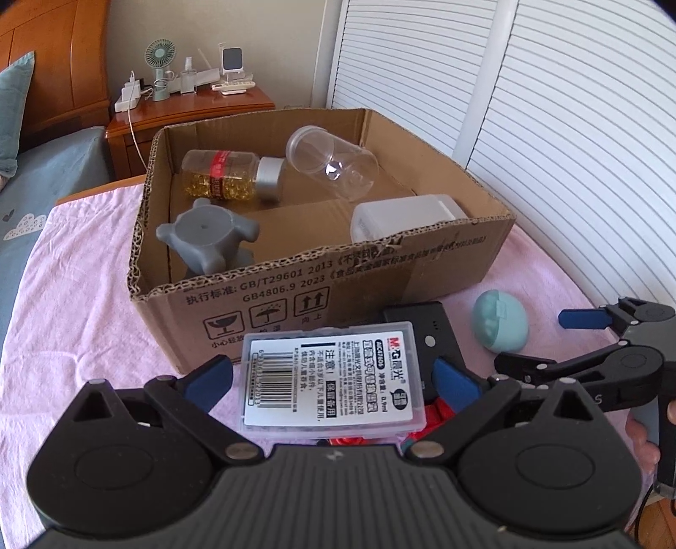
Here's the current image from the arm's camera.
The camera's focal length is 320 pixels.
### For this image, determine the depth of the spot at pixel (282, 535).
About 3.7 centimetres

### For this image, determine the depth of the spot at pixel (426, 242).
About 17.2 centimetres

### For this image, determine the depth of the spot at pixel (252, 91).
About 82.9 centimetres

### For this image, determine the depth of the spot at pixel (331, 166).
About 25.5 centimetres

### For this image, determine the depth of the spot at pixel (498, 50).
About 41.4 centimetres

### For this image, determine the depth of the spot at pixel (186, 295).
About 12.4 centimetres

